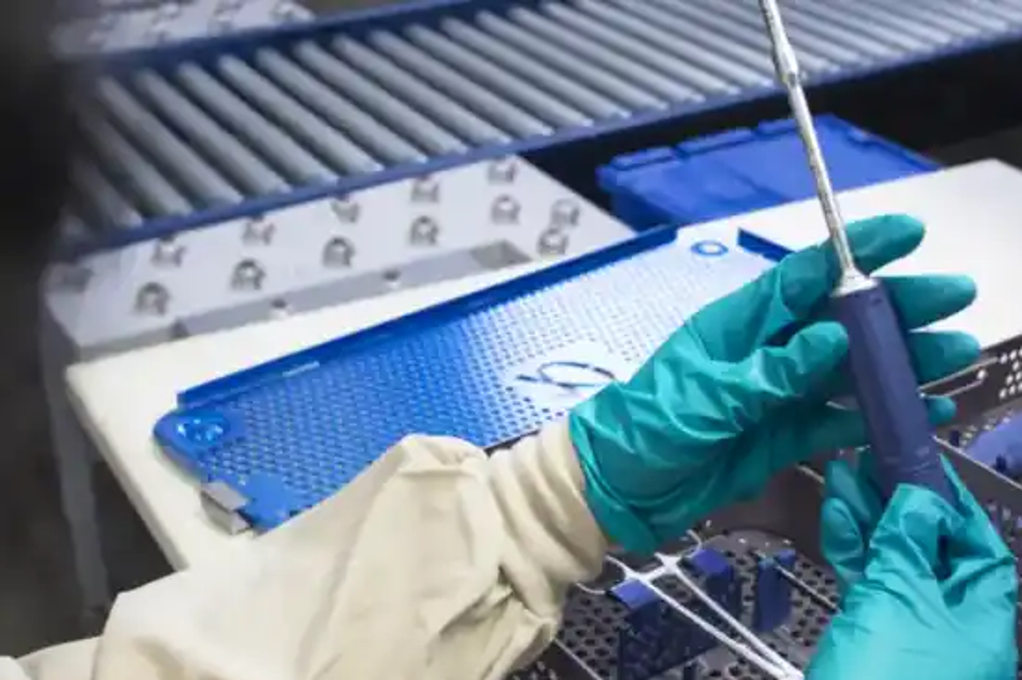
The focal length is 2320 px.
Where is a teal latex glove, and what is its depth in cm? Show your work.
Location: (749, 391)
Edges: (586, 498), (969, 279)
Apparent size = sqrt((969 - 586)^2 + (498 - 279)^2) = 441 px
Real size: about 21.9 cm
Distance from the camera = focal length * real size / apparent size = 2320 * 21.9 / 441 = 115.2 cm
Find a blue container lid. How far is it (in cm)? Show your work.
Location: (747, 171)
Edges: (606, 190), (930, 160)
Apparent size = sqrt((930 - 606)^2 + (190 - 160)^2) = 325 px
Real size: about 26.1 cm
Distance from the camera = focal length * real size / apparent size = 2320 * 26.1 / 325 = 186.3 cm
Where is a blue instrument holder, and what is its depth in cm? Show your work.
Location: (450, 372)
Edges: (183, 467), (785, 249)
Apparent size = sqrt((785 - 183)^2 + (467 - 249)^2) = 640 px
Real size: about 40.7 cm
Distance from the camera = focal length * real size / apparent size = 2320 * 40.7 / 640 = 147.5 cm
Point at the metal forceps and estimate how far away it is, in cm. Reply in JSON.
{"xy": [742, 632], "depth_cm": 121.3}
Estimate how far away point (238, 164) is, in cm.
207.2
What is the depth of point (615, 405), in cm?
115.1
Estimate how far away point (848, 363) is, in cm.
111.3
